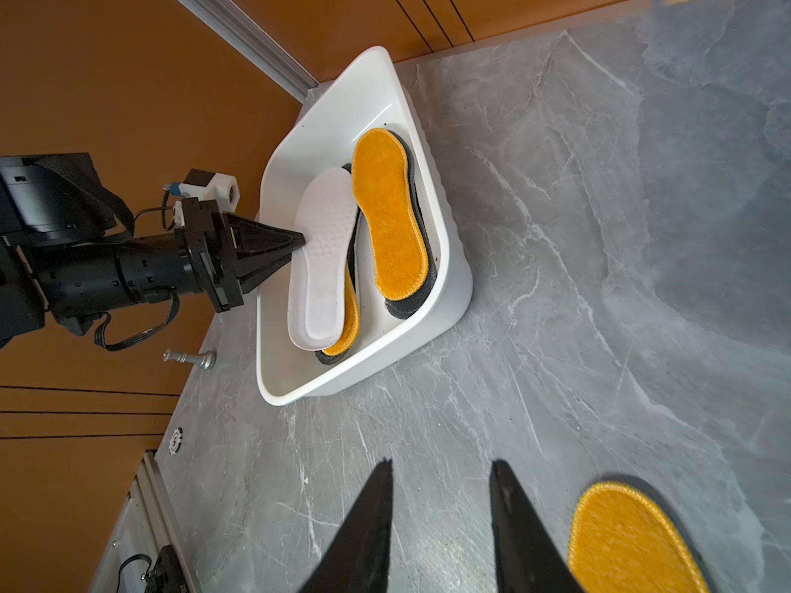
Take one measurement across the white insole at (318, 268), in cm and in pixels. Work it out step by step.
True size ~ 23.8 cm
Opposite edges: (309, 351), (331, 167)
Apparent size = sqrt((331 - 309)**2 + (351 - 167)**2) = 185 px
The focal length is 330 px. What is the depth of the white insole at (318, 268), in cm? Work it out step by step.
Distance = focal length * true size / apparent size = 330 * 23.8 / 185 = 42.5 cm
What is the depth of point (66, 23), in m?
0.45
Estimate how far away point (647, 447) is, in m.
0.21
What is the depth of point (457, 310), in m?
0.28
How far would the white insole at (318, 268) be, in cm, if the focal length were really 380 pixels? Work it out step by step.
Distance = focal length * true size / apparent size = 380 * 23.8 / 185 = 48.9 cm
